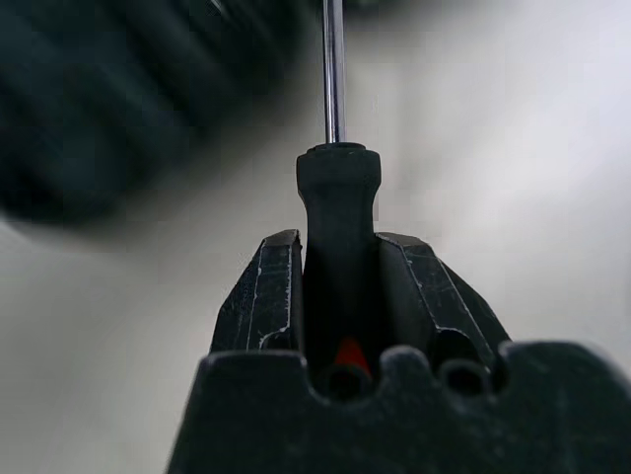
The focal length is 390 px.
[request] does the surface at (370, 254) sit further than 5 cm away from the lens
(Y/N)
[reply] Y
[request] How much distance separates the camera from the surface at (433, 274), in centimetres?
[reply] The estimated depth of the surface at (433, 274) from the camera is 7.1 cm.
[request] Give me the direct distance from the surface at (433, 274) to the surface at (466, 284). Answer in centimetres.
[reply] The straight-line distance between the surface at (433, 274) and the surface at (466, 284) is 0.6 cm.
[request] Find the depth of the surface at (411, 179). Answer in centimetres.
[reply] The estimated depth of the surface at (411, 179) from the camera is 13.5 cm.
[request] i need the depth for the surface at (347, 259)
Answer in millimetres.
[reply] The surface at (347, 259) appears at a camera distance of 91 mm.
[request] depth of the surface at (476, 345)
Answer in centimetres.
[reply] Looking through the camera, the surface at (476, 345) is about 5.9 cm away.
